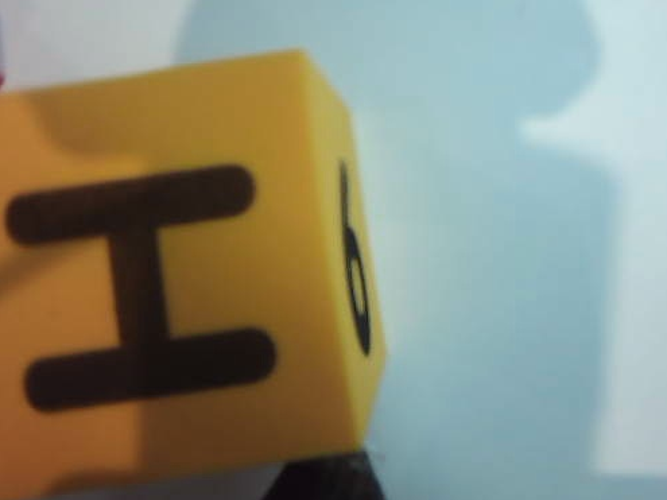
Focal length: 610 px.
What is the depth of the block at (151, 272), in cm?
7.4
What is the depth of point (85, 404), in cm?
7.6
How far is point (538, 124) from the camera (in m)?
0.120
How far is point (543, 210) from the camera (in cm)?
12.0
